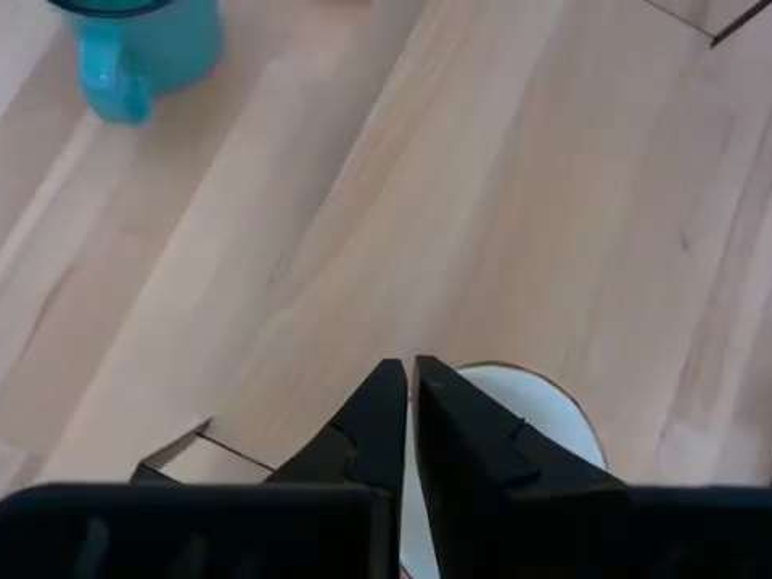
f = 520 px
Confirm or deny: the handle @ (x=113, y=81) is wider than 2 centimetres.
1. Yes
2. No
1
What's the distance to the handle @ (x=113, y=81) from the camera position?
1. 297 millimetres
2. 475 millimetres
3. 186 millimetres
1
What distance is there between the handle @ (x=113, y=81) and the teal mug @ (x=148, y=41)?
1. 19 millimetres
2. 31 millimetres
2
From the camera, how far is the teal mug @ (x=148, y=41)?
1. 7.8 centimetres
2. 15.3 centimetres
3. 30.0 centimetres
3
